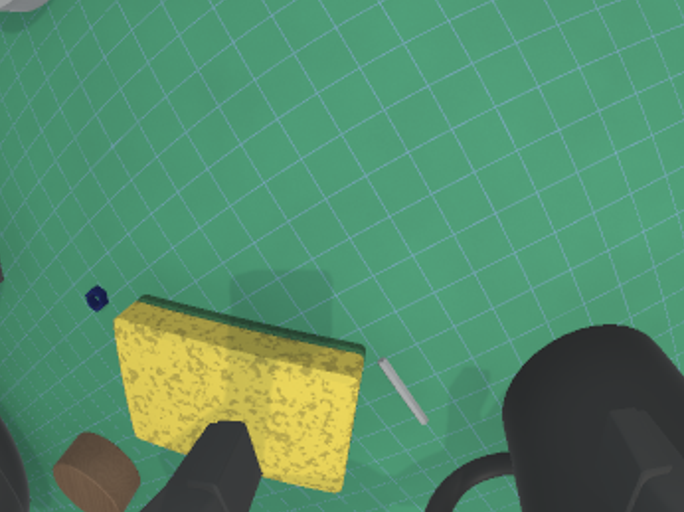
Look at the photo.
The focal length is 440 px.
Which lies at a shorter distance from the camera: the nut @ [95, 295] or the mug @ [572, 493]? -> the mug
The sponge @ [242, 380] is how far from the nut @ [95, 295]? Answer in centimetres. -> 8 cm
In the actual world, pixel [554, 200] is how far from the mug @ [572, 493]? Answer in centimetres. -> 9 cm
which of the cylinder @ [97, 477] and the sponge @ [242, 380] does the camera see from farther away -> the cylinder
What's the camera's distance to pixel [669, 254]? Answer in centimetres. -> 13 cm
